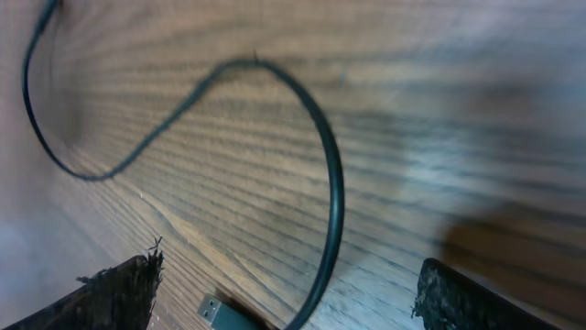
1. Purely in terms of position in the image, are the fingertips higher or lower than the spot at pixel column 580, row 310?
In the image, the fingertips appear higher than the spot at pixel column 580, row 310.
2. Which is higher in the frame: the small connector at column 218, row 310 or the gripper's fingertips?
In the frame, the gripper's fingertips appear higher than the small connector at column 218, row 310.
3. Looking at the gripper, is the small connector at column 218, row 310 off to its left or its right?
Easy: left.
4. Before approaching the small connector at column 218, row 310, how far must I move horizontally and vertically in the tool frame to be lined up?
It's 0.039 m to the left and 0.067 m down.
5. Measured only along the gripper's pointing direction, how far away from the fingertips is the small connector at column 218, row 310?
0.040 m from the fingertips.
